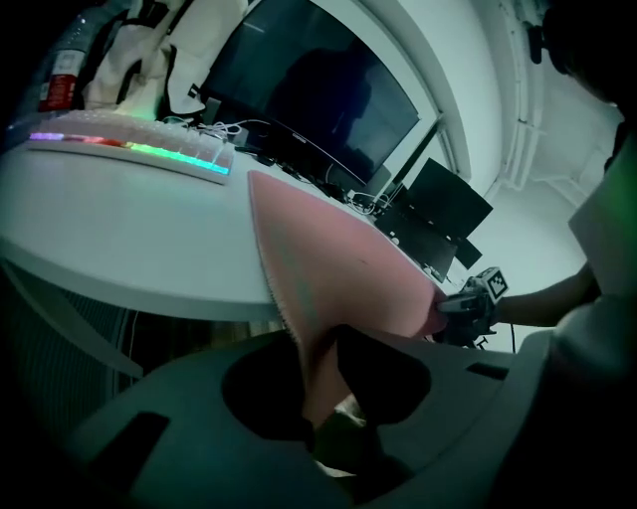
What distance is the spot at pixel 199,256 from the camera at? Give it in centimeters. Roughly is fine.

~7 cm

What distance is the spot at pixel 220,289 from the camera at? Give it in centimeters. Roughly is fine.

~7 cm

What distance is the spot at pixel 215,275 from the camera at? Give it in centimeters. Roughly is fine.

~7 cm

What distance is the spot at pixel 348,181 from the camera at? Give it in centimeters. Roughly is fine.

~67 cm

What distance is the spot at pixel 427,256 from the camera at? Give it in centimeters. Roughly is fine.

~52 cm

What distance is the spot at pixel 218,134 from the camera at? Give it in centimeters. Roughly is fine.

~31 cm

